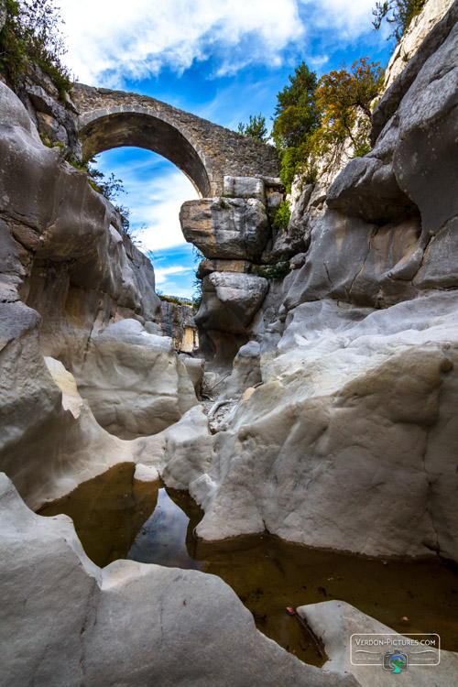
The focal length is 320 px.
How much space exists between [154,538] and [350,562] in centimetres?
171

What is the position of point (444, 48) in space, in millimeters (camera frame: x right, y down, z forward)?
(2757, -3776, 4137)

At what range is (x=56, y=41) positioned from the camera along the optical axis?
27.0 feet

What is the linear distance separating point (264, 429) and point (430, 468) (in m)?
1.52

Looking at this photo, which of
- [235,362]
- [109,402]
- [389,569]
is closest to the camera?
[389,569]

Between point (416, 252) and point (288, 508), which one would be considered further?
point (416, 252)

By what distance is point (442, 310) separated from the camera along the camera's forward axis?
12.9 feet

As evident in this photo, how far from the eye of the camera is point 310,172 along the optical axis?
11367mm

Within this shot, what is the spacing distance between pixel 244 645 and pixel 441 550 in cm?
193

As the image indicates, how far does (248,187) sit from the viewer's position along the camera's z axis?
14789mm

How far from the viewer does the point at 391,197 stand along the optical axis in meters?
5.32

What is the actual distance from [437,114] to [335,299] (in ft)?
10.2

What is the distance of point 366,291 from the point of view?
225 inches

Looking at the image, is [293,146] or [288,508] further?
[293,146]

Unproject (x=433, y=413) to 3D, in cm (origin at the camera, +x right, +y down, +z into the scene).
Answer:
(166, 57, 263)

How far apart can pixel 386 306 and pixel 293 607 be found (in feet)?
14.8

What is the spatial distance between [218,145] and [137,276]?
946cm

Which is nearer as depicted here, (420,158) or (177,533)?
(177,533)

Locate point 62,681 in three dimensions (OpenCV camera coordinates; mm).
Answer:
(-658, 1336, 1281)

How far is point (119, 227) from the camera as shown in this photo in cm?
907

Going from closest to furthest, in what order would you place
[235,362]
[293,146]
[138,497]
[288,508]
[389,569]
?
[389,569]
[288,508]
[138,497]
[235,362]
[293,146]

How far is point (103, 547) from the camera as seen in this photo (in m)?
2.76

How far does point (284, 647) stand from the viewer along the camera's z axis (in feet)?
5.85
